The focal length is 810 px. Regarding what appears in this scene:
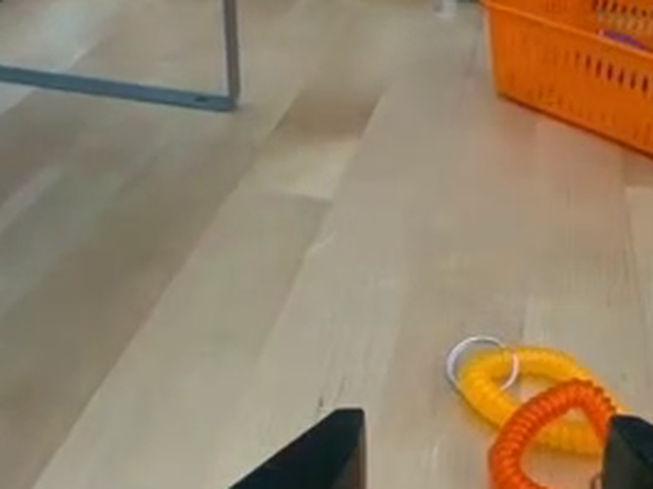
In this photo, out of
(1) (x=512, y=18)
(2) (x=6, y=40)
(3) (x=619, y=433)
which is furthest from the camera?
(2) (x=6, y=40)

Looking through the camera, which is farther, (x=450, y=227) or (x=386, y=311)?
(x=450, y=227)

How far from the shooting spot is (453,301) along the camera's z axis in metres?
0.32

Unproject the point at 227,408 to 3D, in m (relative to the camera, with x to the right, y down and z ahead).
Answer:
(-0.032, 0.053, 0.262)

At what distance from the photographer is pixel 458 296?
12.49 inches

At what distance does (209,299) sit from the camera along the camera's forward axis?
1.032 ft

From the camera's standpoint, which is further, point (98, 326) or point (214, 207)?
point (214, 207)

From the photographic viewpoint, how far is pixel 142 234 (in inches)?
13.99

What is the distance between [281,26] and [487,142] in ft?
0.72

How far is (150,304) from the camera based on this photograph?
0.31 meters

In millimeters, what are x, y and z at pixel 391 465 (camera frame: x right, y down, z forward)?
(20, 68, 241)

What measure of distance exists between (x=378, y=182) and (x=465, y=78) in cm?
15.9

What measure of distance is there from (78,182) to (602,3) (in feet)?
1.20

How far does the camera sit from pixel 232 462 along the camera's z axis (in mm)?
241

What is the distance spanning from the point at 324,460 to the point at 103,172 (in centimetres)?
34.4

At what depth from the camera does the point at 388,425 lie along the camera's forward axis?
25.6 cm

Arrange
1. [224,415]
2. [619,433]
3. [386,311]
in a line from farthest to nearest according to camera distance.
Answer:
1. [386,311]
2. [224,415]
3. [619,433]

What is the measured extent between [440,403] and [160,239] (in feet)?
0.49

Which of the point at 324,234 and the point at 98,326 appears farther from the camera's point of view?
the point at 324,234

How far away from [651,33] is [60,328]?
16.55 inches

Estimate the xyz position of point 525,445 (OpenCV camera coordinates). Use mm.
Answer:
(61, 61, 237)

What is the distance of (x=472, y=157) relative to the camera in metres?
0.43

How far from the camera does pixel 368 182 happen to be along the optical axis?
400 mm
